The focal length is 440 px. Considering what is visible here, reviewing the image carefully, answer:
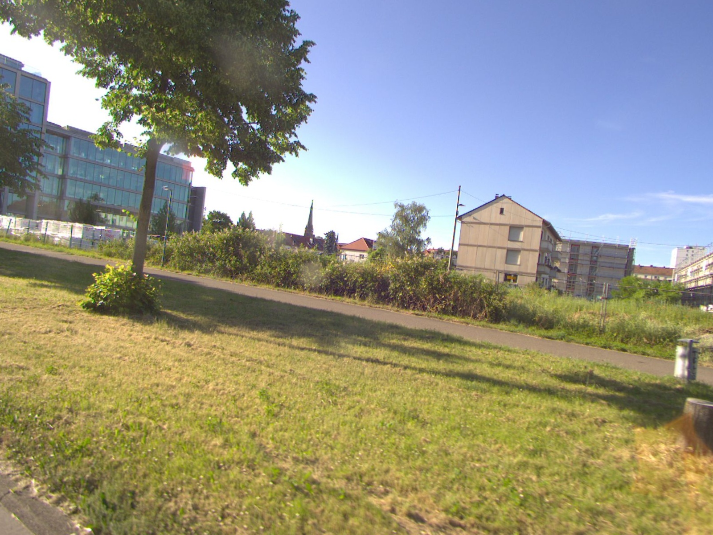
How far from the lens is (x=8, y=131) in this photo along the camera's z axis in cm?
1497

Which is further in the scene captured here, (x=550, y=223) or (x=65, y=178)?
(x=65, y=178)

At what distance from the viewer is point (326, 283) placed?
19.4m

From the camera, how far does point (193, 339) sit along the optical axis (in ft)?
25.4

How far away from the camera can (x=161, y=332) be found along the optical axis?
26.0 ft

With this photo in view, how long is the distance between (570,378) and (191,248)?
2190 cm

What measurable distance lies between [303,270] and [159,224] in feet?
134

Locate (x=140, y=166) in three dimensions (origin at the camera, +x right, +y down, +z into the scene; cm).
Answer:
(-469, -211, 972)

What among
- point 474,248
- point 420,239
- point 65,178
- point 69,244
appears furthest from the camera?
point 65,178

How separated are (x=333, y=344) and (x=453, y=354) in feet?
8.09

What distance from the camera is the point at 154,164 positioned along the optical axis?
9882mm

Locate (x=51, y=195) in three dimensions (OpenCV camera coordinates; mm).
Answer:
(-51897, -11777, 76119)

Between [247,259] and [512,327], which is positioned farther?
[247,259]

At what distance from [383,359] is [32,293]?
9020 mm

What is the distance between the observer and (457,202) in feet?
117

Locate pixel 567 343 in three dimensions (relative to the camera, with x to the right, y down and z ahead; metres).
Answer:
(6.40, 2.22, 13.13)

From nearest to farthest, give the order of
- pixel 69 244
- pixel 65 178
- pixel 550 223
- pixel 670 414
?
pixel 670 414 → pixel 69 244 → pixel 550 223 → pixel 65 178

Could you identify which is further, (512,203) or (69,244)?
(512,203)

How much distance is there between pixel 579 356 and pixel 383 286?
29.1ft

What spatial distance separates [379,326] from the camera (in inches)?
449

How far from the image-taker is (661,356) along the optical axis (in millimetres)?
12156

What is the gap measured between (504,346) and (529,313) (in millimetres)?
5852

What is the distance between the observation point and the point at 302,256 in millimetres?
21083
